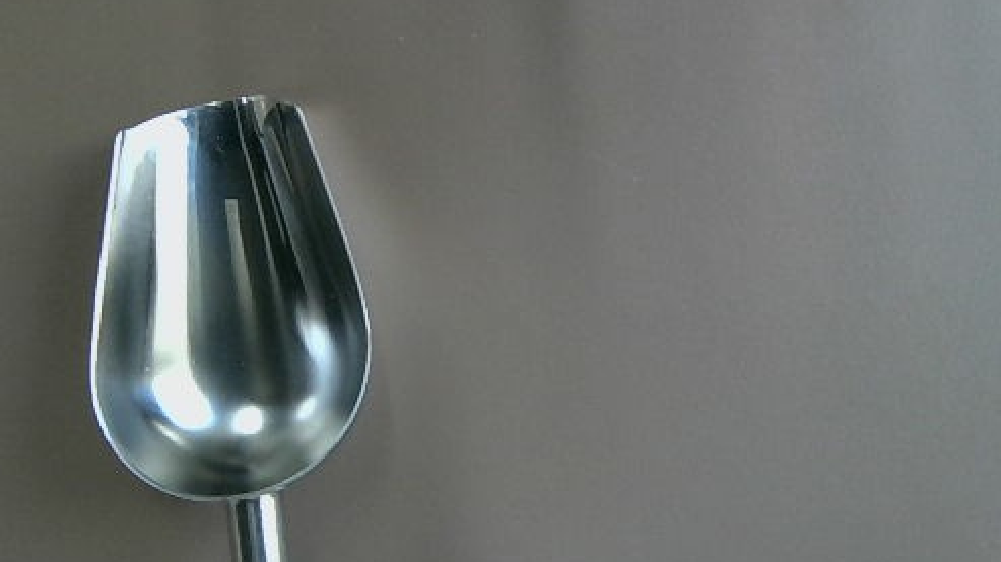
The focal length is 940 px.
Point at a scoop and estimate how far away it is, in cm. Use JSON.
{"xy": [232, 329], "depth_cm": 32.8}
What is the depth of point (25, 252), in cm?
36.2
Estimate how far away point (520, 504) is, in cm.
34.9
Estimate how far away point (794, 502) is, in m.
0.34
